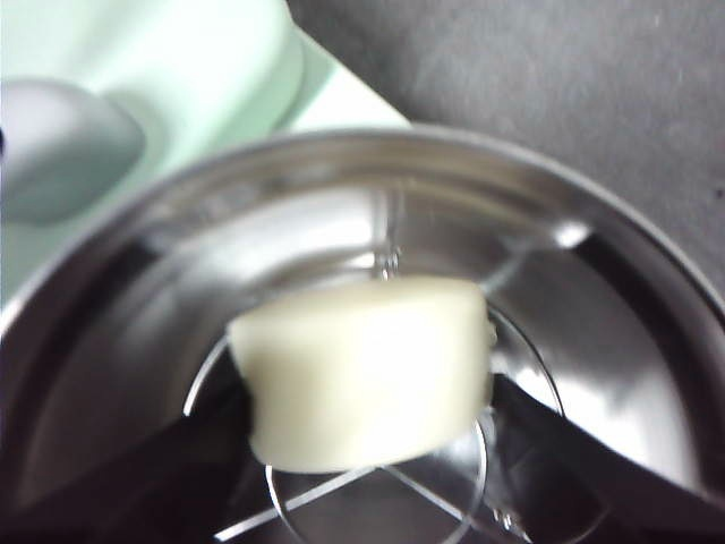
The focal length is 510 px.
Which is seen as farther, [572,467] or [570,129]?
[570,129]

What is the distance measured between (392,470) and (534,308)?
0.061 m

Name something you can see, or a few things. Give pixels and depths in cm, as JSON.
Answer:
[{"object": "smooth bun", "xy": [364, 374], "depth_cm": 9.9}]

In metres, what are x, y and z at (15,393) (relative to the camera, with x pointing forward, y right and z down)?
(0.096, -0.067, 0.023)

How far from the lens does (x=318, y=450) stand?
0.100 meters

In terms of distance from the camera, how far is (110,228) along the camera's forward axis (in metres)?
0.094

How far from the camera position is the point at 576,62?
0.786ft

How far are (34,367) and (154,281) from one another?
0.027 metres

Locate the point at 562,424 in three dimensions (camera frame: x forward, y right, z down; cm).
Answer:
(9.4, 3.5, 2.8)

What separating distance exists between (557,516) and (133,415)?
9.2 centimetres

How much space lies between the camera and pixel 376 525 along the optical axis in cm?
14.0

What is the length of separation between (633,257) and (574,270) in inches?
0.44

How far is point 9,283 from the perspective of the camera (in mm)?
137

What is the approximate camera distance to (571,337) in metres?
0.111

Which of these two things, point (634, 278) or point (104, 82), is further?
point (104, 82)

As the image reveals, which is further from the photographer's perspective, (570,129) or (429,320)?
(570,129)

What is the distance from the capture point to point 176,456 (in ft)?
0.280

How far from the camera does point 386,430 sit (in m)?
0.101
